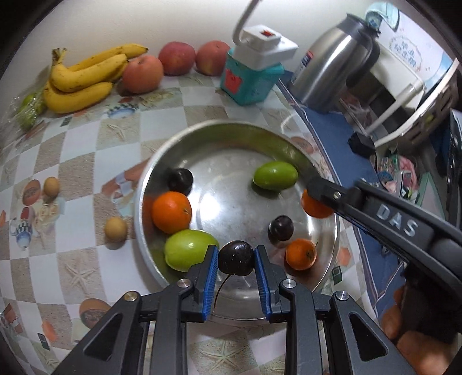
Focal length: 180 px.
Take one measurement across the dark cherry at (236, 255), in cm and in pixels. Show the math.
Physical span ~ 2.4 cm
Edges: (236, 240), (236, 275)
Span in the image = 275 - 240 = 35 px
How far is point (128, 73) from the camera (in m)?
0.18
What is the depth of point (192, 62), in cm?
25.1
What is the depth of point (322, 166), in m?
0.27
